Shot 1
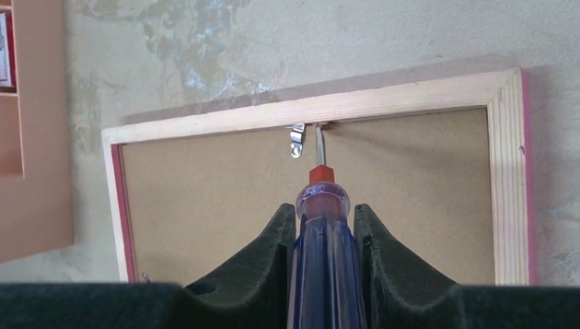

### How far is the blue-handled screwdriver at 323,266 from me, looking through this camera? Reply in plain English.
The distance from the camera to the blue-handled screwdriver at 323,266 is 11.5 cm.

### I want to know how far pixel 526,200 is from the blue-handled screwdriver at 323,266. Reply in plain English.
The estimated distance from the blue-handled screwdriver at 323,266 to pixel 526,200 is 11.4 cm.

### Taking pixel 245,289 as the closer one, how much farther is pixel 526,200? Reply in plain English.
In this image, pixel 526,200 is behind pixel 245,289 by roughly 9.8 cm.

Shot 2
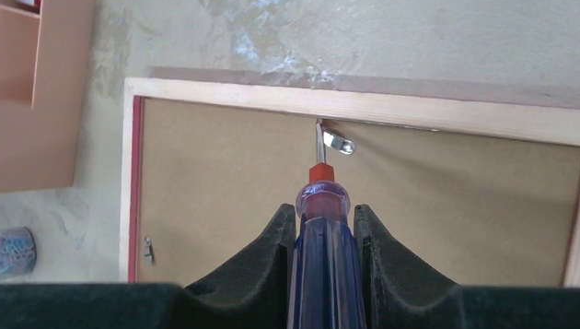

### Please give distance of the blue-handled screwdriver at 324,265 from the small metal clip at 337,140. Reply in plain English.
Straight-line distance, the blue-handled screwdriver at 324,265 to the small metal clip at 337,140: 11.8 cm.

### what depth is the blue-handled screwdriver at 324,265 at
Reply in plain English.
In camera coordinates, the blue-handled screwdriver at 324,265 has a depth of 11.5 cm.

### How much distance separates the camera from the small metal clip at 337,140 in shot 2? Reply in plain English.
From where the picture was taken, the small metal clip at 337,140 in shot 2 is about 22.3 cm away.

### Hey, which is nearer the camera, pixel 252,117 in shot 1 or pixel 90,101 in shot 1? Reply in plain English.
Between pixel 90,101 in shot 1 and pixel 252,117 in shot 1, the nearer to the camera turns out to be pixel 252,117 in shot 1.

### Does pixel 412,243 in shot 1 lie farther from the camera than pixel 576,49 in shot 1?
yes

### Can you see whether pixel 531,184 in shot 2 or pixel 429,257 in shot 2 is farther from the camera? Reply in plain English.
Of pixel 531,184 in shot 2 and pixel 429,257 in shot 2, the more distant from the viewpoint is pixel 429,257 in shot 2.

